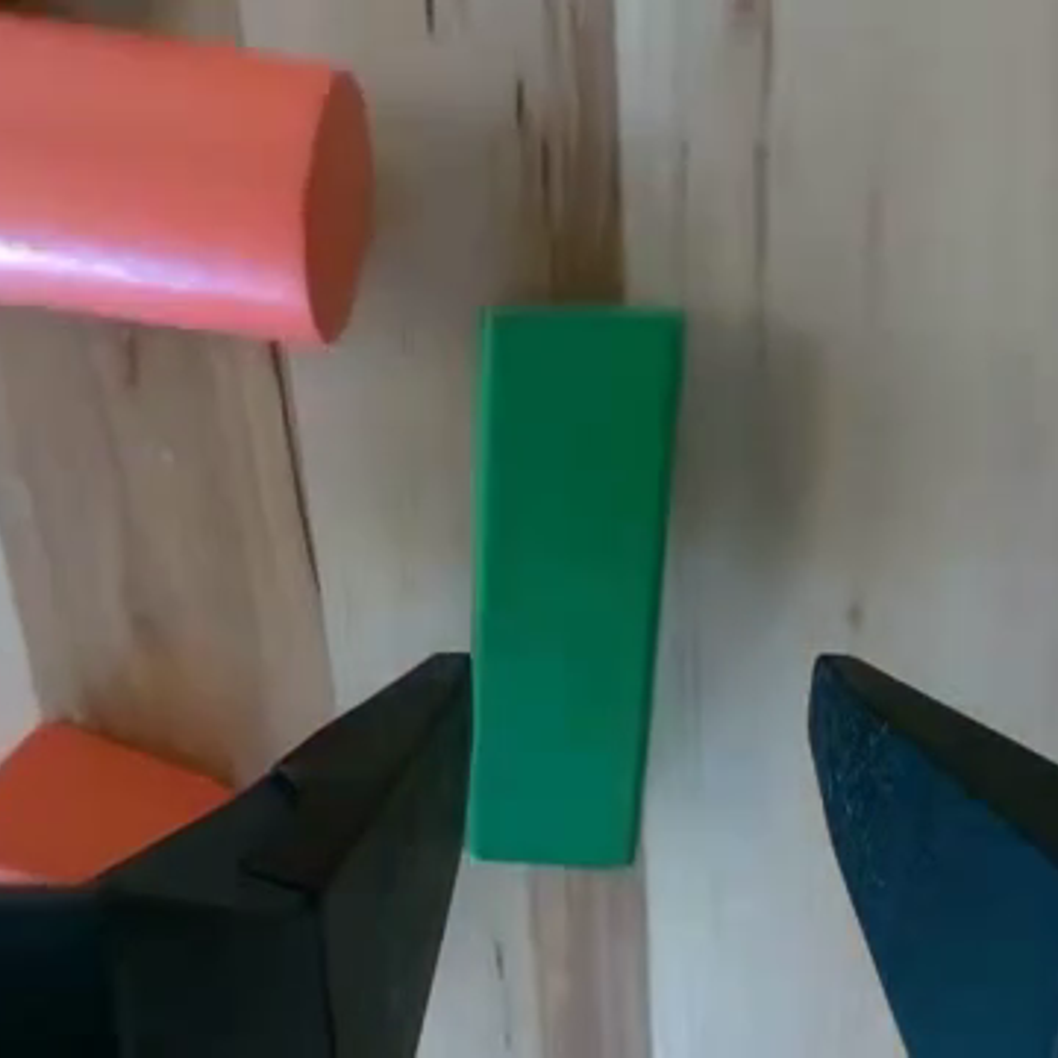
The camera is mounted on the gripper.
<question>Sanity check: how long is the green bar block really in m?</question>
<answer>0.069 m.</answer>
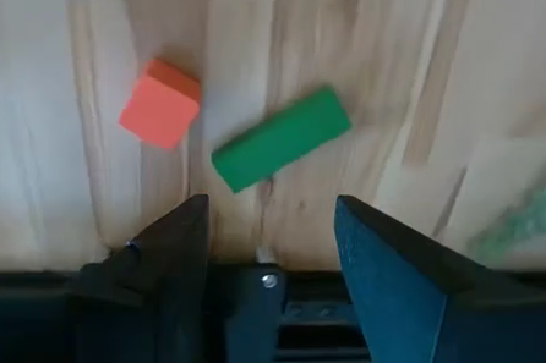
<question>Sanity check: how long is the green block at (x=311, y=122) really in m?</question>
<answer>0.075 m.</answer>
